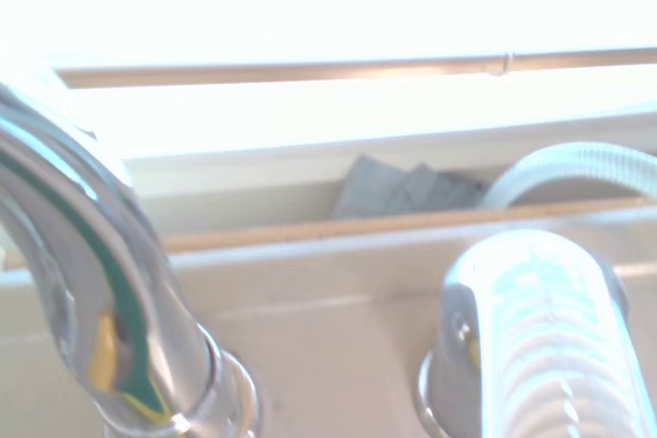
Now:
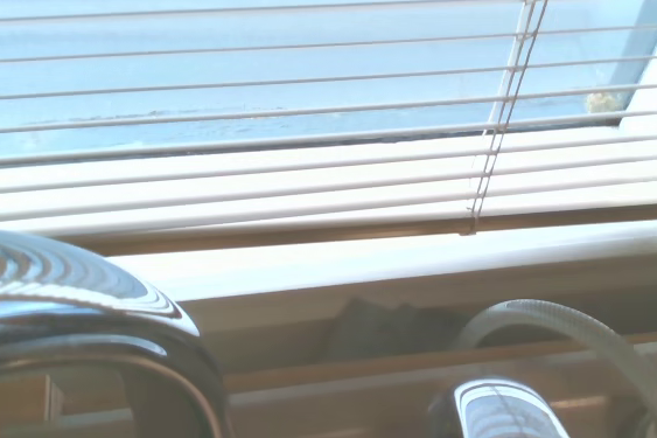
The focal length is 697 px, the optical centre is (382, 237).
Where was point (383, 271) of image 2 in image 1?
[396, 123]
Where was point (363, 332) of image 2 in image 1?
[373, 198]
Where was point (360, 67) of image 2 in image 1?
out of view
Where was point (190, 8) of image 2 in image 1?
out of view
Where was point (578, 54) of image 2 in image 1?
out of view
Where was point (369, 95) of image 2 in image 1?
out of view
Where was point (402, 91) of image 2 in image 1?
out of view
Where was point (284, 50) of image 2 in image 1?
out of view
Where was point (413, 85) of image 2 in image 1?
out of view
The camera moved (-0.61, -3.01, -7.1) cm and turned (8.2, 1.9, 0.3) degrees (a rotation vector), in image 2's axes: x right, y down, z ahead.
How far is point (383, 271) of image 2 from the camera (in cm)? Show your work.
Match in image 1: (396, 123)
Lens distortion: small
Corrected for the turn = (396, 123) rotated by (-8.2, -1.9, -0.3) degrees = (372, 224)
Parallax in y = 224 - 271 = -47 px
Pixels from centre = 224 - 237 = -13 px
Depth = (focal length · move down - pixels from centre · move ahead) / parallax = (697 · (-3.01) - (-13) · (-7.1)) / (-47) = (-2097.97 - 92.3) / (-47) = -2190.27 / (-47) = 46.6 cm
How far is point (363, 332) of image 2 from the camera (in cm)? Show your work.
Match in image 1: (373, 198)
Lens distortion: small
Corrected for the turn = (373, 198) rotated by (-8.2, -1.9, -0.3) degrees = (350, 298)
Parallax in y = 298 - 332 = -34 px
Pixels from centre = 298 - 237 = 61 px
Depth = (focal length · move down - pixels from centre · move ahead) / parallax = (697 · (-3.01) - 61 · (-7.1)) / (-34) = (-2097.97 - (-433.1)) / (-34) = -1664.87 / (-34) = 49.0 cm
